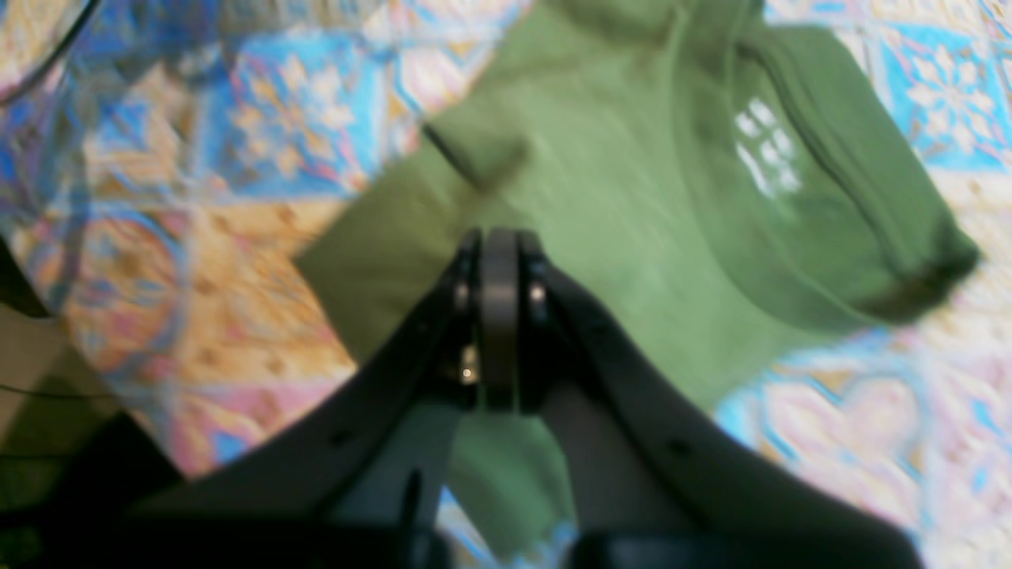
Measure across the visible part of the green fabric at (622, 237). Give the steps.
Real size ≈ 20.7 cm
Endpoints: (500, 49), (725, 395)
Apparent size = √((725 − 500)² + (395 − 49)²) = 413 px
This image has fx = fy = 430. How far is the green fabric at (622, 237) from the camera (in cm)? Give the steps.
Distance from the camera = focal length × real size / apparent size = 430 × 20.7 / 413 = 21.6 cm
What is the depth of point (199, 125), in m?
0.223
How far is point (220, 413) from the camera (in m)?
0.206
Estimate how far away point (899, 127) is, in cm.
22.3
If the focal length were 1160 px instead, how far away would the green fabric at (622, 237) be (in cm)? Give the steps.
Distance from the camera = focal length × real size / apparent size = 1160 × 20.7 / 413 = 58.1 cm
